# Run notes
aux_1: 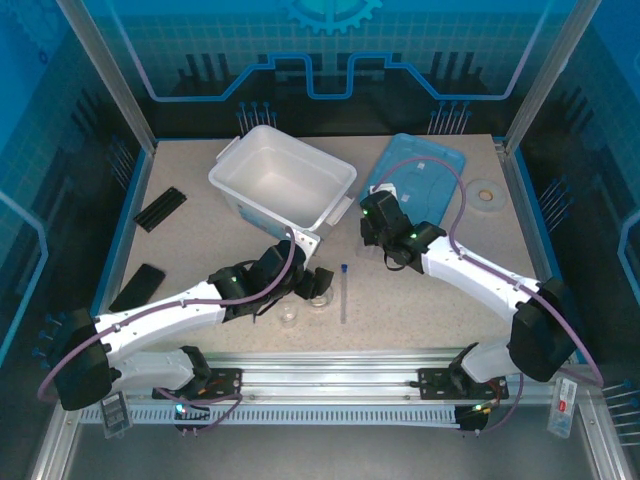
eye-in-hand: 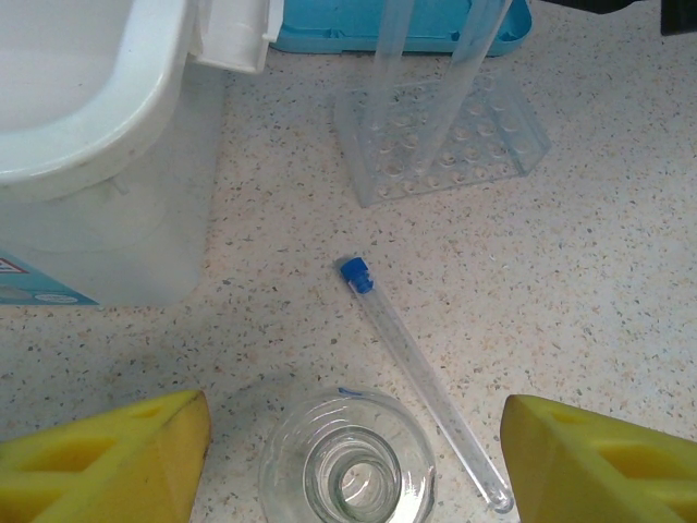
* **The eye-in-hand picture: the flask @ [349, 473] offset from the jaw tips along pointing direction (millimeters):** 37
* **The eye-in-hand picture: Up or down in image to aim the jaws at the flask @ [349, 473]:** down
